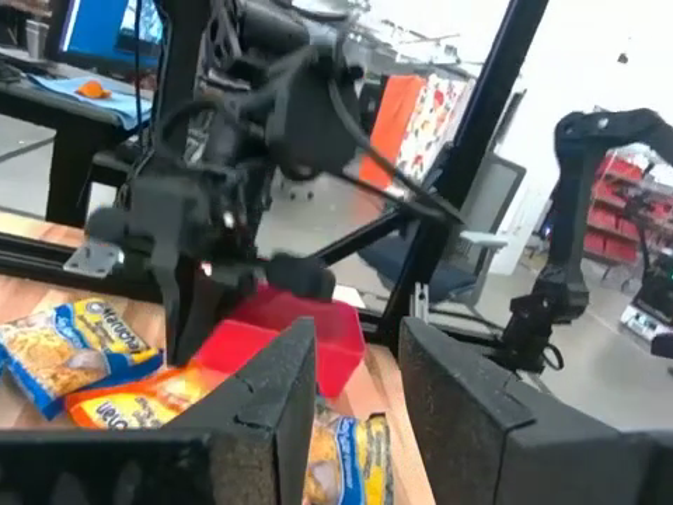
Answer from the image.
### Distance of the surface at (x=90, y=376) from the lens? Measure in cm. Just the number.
36.7

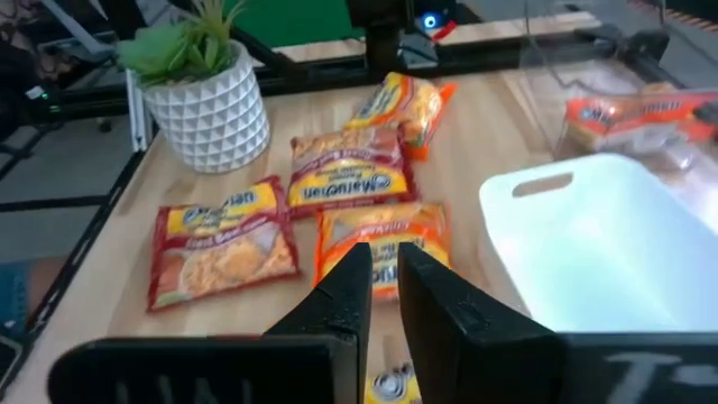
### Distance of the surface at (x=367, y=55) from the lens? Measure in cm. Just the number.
57.5

